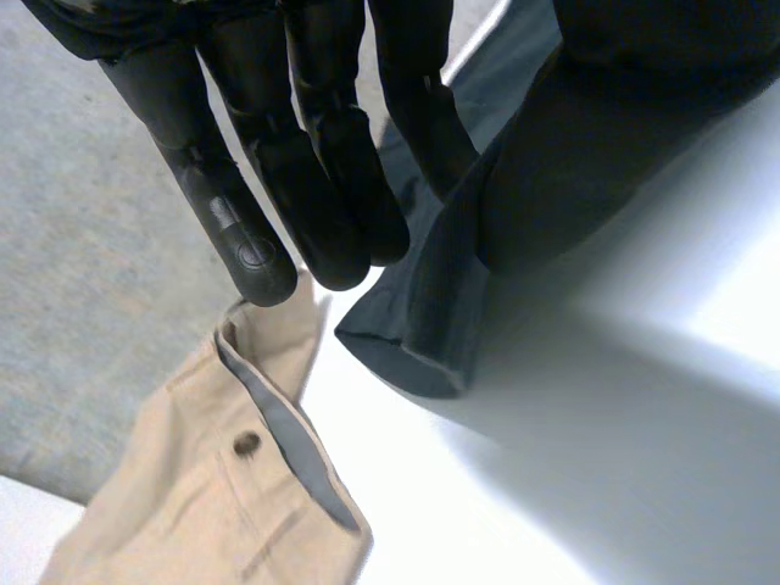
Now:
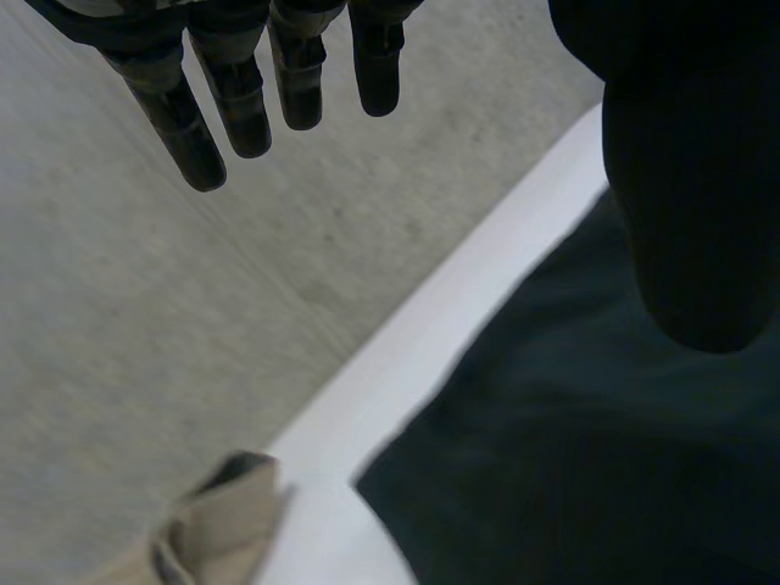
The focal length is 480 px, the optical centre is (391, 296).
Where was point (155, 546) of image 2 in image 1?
[219, 346]
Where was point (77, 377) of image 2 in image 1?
[98, 225]
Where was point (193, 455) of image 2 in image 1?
[226, 289]
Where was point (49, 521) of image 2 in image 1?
[110, 356]
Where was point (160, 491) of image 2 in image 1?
[203, 324]
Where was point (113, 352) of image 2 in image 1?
[127, 197]
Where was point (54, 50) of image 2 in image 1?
out of view
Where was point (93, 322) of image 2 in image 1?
[98, 168]
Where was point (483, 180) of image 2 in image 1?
out of view
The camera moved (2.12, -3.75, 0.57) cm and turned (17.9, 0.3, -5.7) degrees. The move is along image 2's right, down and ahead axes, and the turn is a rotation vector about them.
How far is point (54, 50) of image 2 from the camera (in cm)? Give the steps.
Same point in image 1: out of view, so can't triangulate
Depth ≈ 57.9 cm
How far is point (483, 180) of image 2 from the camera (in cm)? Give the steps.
Same point in image 1: out of view, so can't triangulate
Depth ≈ 80.0 cm
